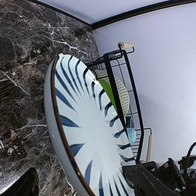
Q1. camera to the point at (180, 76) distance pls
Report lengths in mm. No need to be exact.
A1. 684

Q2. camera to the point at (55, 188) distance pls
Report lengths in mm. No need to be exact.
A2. 313

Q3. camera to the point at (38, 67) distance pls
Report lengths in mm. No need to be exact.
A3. 343

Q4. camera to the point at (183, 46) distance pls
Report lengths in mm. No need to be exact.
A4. 645

